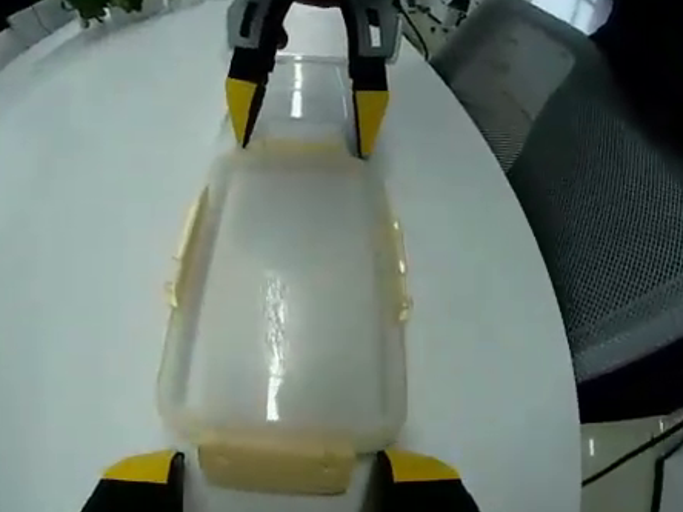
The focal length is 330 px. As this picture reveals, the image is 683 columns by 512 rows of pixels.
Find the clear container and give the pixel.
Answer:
(280, 323)

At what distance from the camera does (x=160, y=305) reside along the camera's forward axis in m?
0.143

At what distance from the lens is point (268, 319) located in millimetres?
147

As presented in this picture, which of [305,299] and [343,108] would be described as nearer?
[305,299]

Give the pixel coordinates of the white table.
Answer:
[11,315]

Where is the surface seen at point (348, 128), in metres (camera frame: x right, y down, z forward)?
(0.008, -0.102, 0.247)

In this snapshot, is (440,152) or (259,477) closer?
(259,477)

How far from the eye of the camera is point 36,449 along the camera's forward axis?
8.5 centimetres

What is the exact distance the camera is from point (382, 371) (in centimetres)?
14.0

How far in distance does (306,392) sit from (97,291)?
126mm

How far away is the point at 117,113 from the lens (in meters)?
0.244

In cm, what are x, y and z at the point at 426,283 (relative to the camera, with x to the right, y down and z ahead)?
(4.6, 1.4, 17.1)

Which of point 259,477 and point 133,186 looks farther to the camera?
point 133,186

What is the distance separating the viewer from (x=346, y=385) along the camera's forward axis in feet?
0.439

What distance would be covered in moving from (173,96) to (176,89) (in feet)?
0.048

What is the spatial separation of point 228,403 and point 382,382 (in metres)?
0.068

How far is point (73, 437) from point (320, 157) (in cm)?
22.3

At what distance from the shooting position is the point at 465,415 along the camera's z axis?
13.3 cm

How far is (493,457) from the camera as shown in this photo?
0.122m
